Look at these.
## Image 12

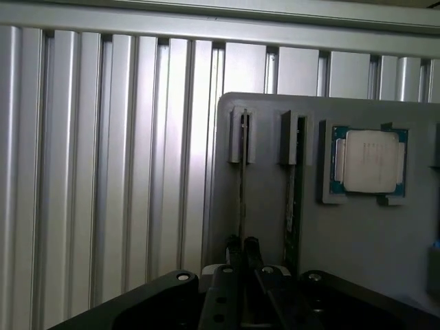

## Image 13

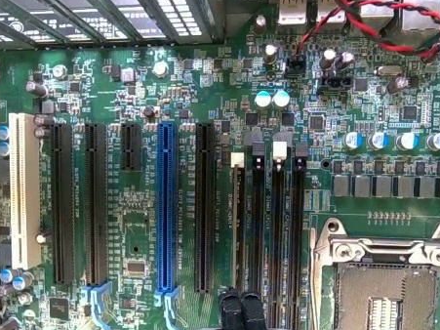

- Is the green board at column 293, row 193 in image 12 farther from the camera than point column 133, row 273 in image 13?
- no
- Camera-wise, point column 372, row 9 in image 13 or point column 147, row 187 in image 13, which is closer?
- point column 372, row 9 in image 13
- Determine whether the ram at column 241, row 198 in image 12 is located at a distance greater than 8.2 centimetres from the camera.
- yes
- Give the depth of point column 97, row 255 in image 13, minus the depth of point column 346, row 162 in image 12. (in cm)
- 2.8 centimetres
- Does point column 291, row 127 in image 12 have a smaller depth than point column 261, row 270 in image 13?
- yes
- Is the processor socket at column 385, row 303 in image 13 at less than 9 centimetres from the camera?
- no
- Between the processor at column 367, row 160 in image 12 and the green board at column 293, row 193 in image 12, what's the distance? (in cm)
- 5.4 centimetres
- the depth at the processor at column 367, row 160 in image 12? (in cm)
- 17.9 centimetres
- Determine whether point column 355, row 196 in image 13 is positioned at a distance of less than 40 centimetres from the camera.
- yes
